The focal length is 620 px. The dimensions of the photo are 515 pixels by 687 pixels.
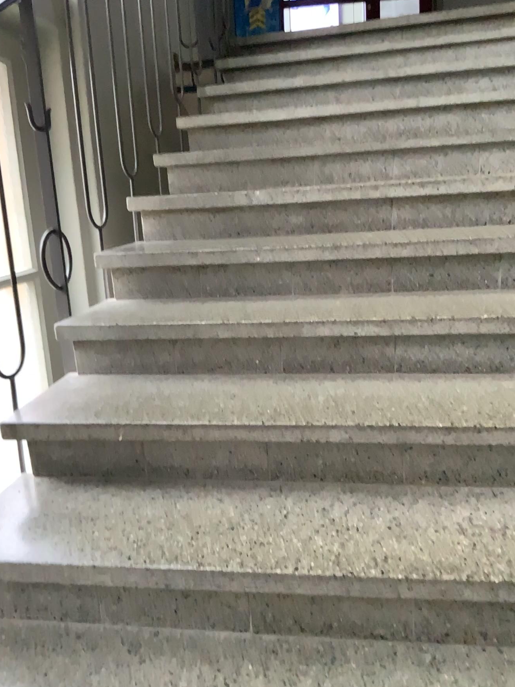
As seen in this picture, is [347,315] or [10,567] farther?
[347,315]

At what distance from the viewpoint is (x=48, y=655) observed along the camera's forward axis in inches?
47.2

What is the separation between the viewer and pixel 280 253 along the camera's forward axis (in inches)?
75.4

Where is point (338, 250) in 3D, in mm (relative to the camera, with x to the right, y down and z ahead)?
(246, -282, 1886)

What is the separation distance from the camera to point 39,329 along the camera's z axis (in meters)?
2.70

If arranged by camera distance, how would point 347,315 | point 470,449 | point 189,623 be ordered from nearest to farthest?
point 189,623 → point 470,449 → point 347,315

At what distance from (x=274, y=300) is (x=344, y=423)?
521 millimetres

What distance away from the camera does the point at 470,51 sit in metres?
2.90

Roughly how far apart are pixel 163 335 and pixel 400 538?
84 centimetres

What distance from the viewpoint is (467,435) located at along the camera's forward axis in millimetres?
1344

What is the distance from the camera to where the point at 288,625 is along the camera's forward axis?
47.6 inches

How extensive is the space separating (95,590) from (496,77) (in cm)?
245

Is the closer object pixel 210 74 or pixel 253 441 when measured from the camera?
pixel 253 441

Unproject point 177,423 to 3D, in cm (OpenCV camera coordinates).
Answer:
(-19, 19, 146)

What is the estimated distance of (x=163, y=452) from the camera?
1.50m

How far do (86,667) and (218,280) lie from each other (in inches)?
46.8

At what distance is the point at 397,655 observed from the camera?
1150 mm

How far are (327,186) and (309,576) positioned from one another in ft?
4.89

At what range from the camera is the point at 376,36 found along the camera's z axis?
336 cm

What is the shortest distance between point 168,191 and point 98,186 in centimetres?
41

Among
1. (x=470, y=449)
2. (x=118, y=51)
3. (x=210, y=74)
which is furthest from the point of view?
(x=210, y=74)

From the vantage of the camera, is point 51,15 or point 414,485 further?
point 51,15

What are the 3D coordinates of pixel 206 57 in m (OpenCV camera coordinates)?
(-0.29, -1.66, 3.58)
